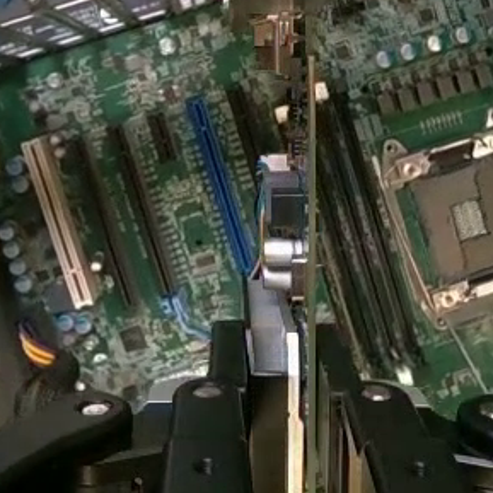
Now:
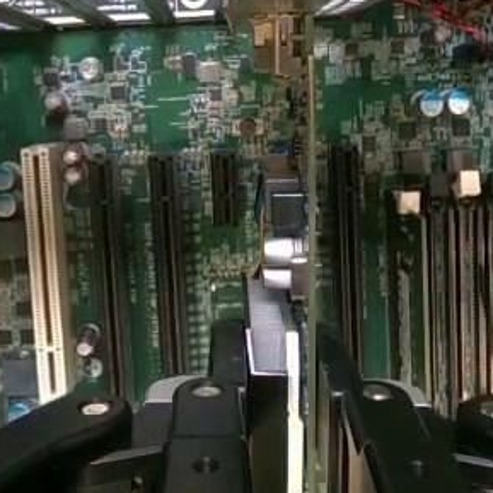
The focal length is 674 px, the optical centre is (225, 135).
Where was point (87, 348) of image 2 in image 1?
[98, 265]
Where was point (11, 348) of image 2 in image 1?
[49, 282]
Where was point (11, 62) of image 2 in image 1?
[1, 89]
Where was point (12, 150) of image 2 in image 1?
[16, 147]
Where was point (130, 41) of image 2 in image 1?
[76, 56]
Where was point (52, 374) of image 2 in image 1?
[78, 287]
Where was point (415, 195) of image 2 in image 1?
[285, 108]
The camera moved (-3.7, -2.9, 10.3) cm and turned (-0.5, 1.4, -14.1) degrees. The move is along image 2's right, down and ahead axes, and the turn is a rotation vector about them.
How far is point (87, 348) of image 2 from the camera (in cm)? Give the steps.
Same point in image 1: (98, 265)
Lens distortion: small
With the camera's turn undone = (98, 265) rotated by (0.5, -1.4, 14.1) degrees = (54, 223)
Parallax in y = 223 - 348 = -125 px
Pixels from centre = 223 - 135 = 88 px
Depth = (focal length * move down - pixels from centre * move ahead) / parallax = (674 * (-2.9) - 88 * 10.3) / (-125) = (-1954.6 - 906.4) / (-125) = -2861 / (-125) = 22.9 cm
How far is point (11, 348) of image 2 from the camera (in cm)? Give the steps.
Same point in image 1: (49, 282)
Lens distortion: small
With the camera's turn undone = (49, 282) rotated by (0.5, -1.4, 14.1) degrees = (2, 227)
Parallax in y = 227 - 348 = -121 px
Pixels from centre = 227 - 135 = 92 px
Depth = (focal length * move down - pixels from centre * move ahead) / parallax = (674 * (-2.9) - 92 * 10.3) / (-121) = (-1954.6 - 947.6) / (-121) = -2902.2 / (-121) = 24.0 cm
